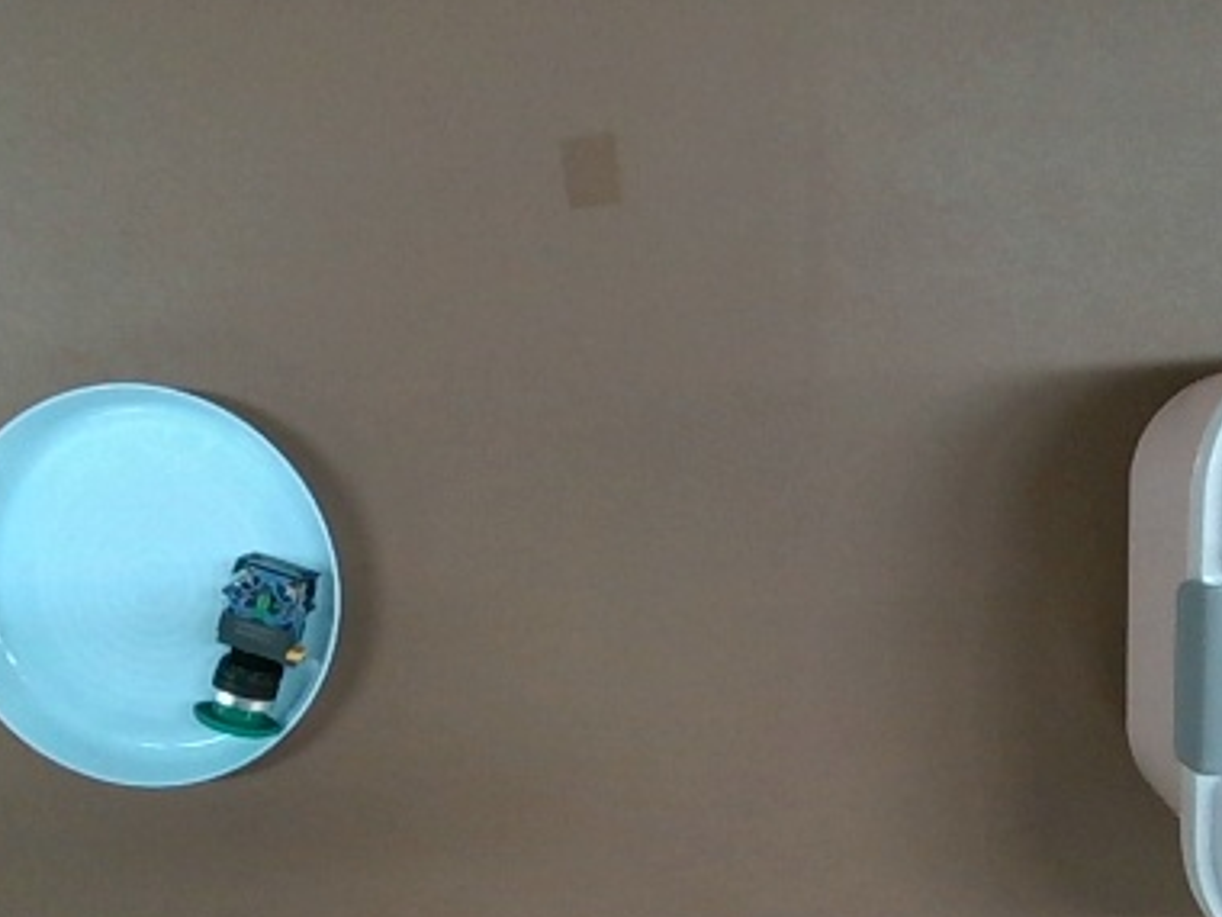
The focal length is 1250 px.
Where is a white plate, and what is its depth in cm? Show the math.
Location: (98, 529)
Opposite edges: (4, 721), (274, 450)
Size in pixels = √((274 − 4)² + (721 − 450)²) = 383 px
Actual size ≈ 18.1 cm
Distance from the camera = focal length × actual size ÷ size in pixels = 1250 × 18.1 ÷ 383 = 59.1 cm
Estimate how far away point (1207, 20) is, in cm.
50.6
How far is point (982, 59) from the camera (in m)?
0.514
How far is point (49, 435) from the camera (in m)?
0.558
